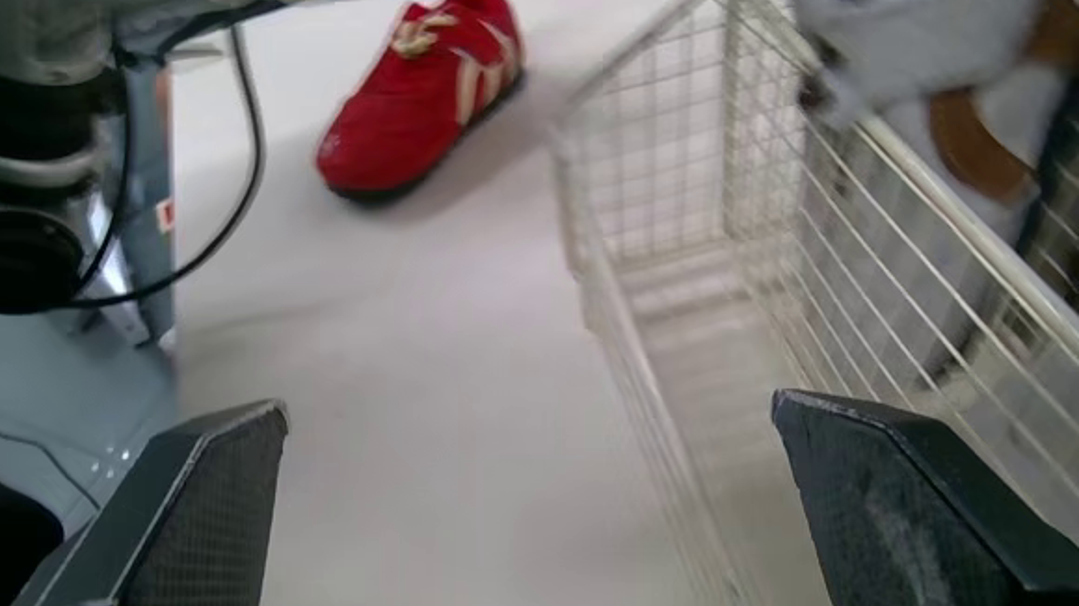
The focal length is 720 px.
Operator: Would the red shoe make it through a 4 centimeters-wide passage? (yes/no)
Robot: no
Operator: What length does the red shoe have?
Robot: Estimated 15.5 centimeters.
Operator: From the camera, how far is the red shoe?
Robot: Depth: 40.8 centimeters.
